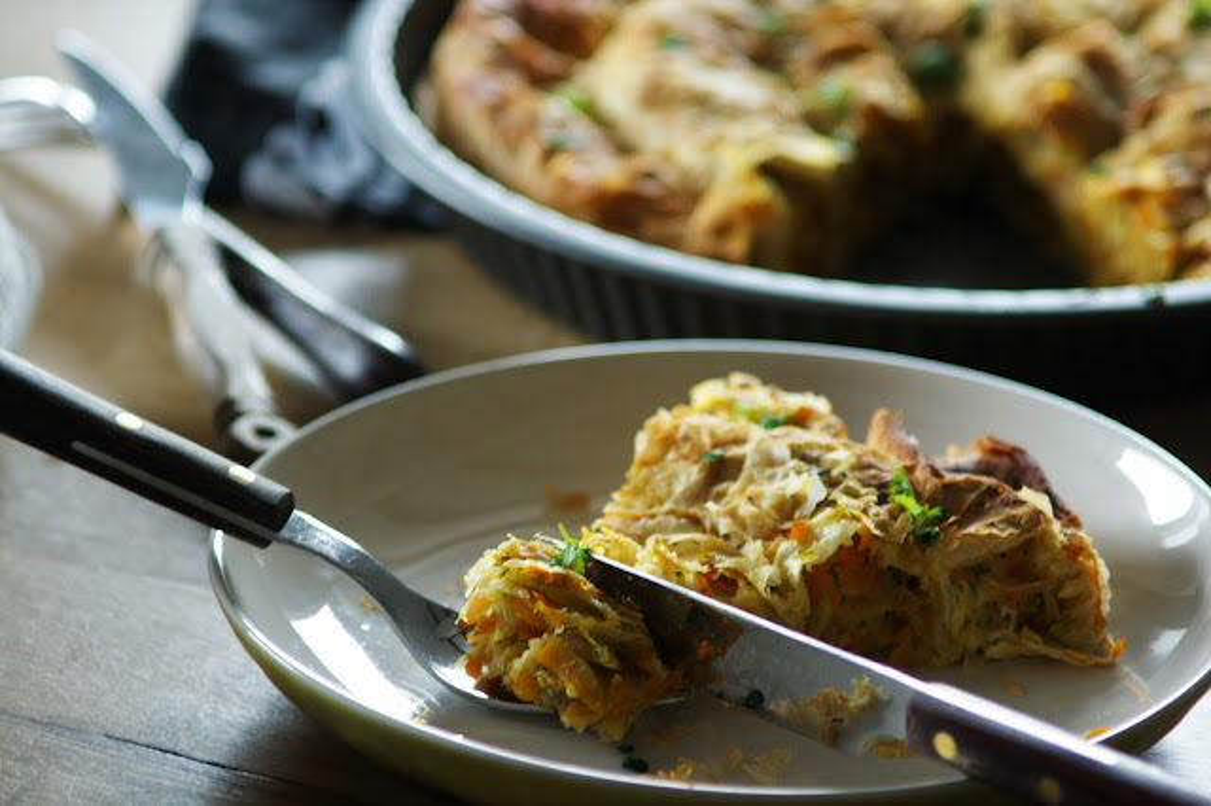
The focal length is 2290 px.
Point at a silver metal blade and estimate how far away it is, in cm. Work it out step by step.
Position in the image: (763, 657)
Edges: (585, 574), (903, 725)
Size in the image = sqrt((903 - 585)^2 + (725 - 574)^2) = 352 px
Real size ≈ 6.7 cm
Depth = focal length * real size / size in the image = 2290 * 6.7 / 352 = 43.6 cm
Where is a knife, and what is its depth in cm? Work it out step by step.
Position in the image: (182, 243)
Edges: (72, 31), (262, 451)
Size in the image = sqrt((262 - 72)^2 + (451 - 31)^2) = 461 px
Real size ≈ 13.8 cm
Depth = focal length * real size / size in the image = 2290 * 13.8 / 461 = 68.6 cm
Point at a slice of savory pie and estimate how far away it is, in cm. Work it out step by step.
Position in the image: (797, 555)
Edges: (468, 589), (1081, 526)
Size in the image = sqrt((1081 - 468)^2 + (589 - 526)^2) = 616 px
Real size ≈ 12.6 cm
Depth = focal length * real size / size in the image = 2290 * 12.6 / 616 = 46.8 cm
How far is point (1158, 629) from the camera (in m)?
0.470
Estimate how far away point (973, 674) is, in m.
0.463
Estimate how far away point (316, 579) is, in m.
0.483
